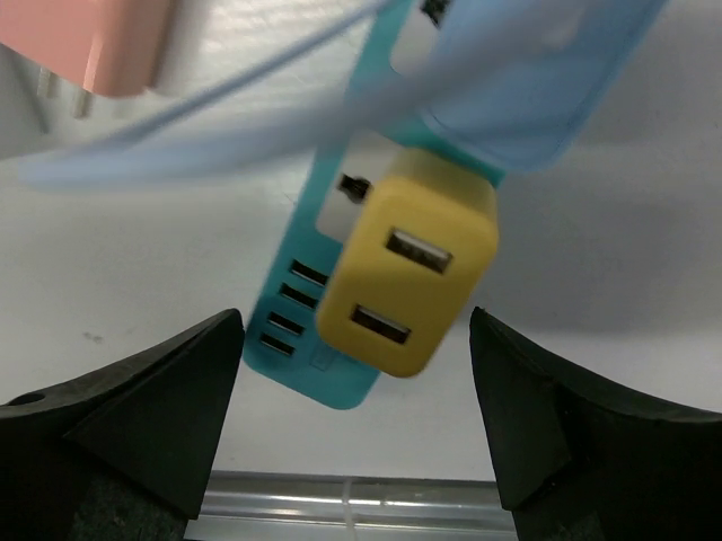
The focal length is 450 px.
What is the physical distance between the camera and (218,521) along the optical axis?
0.246 m

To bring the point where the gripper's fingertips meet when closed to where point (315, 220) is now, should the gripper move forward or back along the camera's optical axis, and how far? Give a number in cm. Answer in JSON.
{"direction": "back", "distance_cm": 2.2}

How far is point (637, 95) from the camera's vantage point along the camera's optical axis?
0.130 metres

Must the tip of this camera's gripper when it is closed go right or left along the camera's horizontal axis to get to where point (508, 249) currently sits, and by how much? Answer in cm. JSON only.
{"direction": "right", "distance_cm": 5.4}

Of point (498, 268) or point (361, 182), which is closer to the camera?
point (361, 182)

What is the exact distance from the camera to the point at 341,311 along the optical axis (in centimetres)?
11.1

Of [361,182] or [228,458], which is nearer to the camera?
[361,182]

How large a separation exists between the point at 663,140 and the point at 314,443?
7.32 inches

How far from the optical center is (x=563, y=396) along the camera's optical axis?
0.079 meters

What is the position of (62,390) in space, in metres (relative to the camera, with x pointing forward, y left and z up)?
(0.083, 0.058, -0.023)

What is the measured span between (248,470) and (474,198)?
0.194 metres

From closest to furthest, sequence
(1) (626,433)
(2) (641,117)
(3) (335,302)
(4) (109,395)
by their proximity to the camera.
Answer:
(1) (626,433)
(4) (109,395)
(3) (335,302)
(2) (641,117)

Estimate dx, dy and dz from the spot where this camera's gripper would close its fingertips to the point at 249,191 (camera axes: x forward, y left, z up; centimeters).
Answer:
(1.4, 3.9, 4.7)

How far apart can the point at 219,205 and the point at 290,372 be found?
69 millimetres

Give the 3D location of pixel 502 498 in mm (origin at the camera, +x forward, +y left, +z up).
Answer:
(112, -34, -59)

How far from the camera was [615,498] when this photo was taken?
0.063 meters

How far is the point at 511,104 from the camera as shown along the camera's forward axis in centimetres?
9.8

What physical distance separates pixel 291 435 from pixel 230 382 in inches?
3.38

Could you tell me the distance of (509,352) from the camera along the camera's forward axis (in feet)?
0.347

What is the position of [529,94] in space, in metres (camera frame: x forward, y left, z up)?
(0.097, -0.035, 0.038)

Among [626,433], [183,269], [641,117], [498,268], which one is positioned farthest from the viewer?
[183,269]

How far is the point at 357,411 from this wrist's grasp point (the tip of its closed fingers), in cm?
6.8

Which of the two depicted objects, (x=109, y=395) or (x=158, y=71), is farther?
(x=158, y=71)

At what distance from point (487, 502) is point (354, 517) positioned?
69 mm

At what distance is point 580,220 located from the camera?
14.8cm

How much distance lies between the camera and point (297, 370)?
146mm

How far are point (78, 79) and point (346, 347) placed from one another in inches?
4.39
